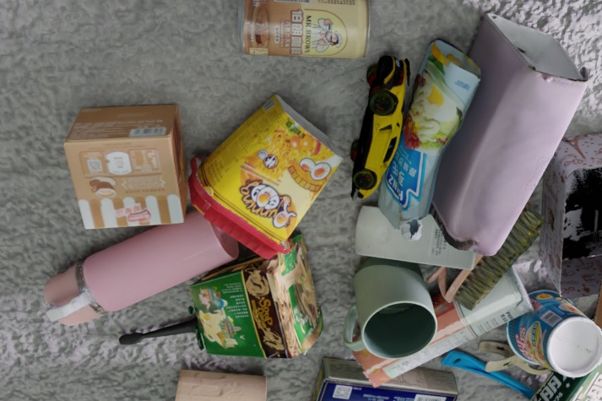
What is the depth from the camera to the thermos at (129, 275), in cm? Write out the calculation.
Edge pixels: (46, 315), (228, 235)
True span parallel to the image plane ≈ 20.7 cm
Span in the image = √((228 − 46)² + (315 − 235)²) = 199 px
Focal length ≈ 770 px
Distance from the camera = focal length × true span / span in the image = 770 × 20.7 / 199 = 80.1 cm
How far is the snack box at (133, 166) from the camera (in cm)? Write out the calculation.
Edge pixels: (123, 106), (123, 227)
True span parallel to the image plane ≈ 11.7 cm
Span in the image = 227 − 106 = 121 px
Distance from the camera = focal length × true span / span in the image = 770 × 11.7 / 121 = 74.5 cm
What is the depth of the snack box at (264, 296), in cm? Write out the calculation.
Edge pixels: (190, 307), (320, 308)
True span parallel to the image plane ≈ 14.1 cm
Span in the image = √((320 − 190)² + (308 − 307)²) = 130 px
Distance from the camera = focal length × true span / span in the image = 770 × 14.1 / 130 = 83.5 cm
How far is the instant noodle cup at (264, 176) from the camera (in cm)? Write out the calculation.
Edge pixels: (309, 122), (219, 229)
True span parallel to the image plane ≈ 13.8 cm
Span in the image = √((309 − 219)² + (229 − 122)²) = 140 px
Distance from the camera = focal length × true span / span in the image = 770 × 13.8 / 140 = 75.9 cm
